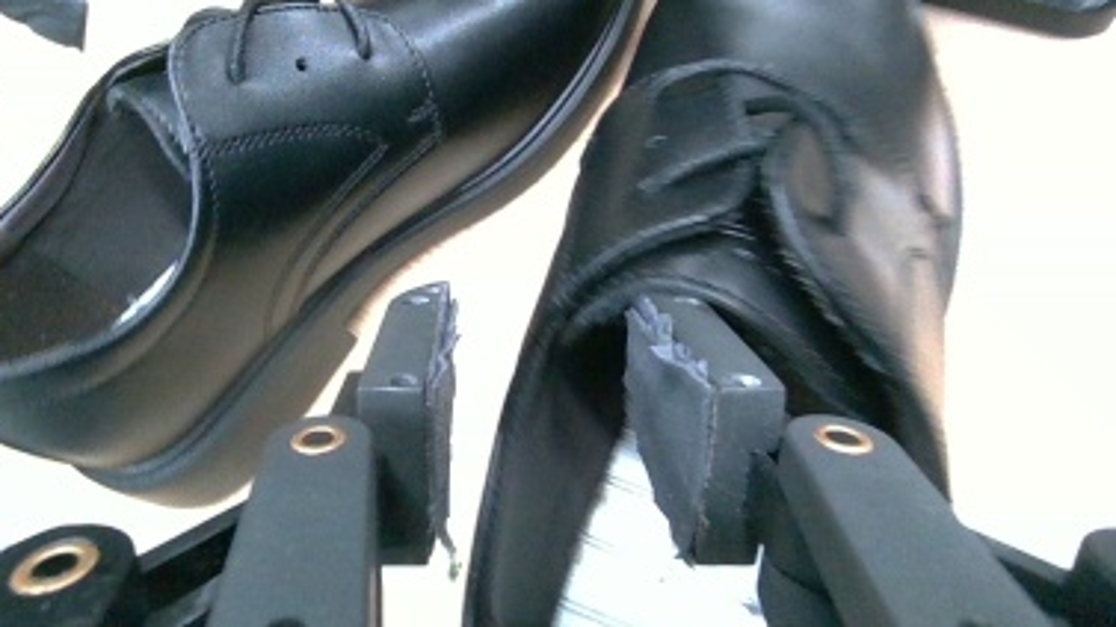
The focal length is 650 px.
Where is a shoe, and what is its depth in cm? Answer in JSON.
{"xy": [297, 143], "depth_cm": 16.9}
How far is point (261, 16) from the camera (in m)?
0.170
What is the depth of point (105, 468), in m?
0.198
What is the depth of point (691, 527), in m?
0.079
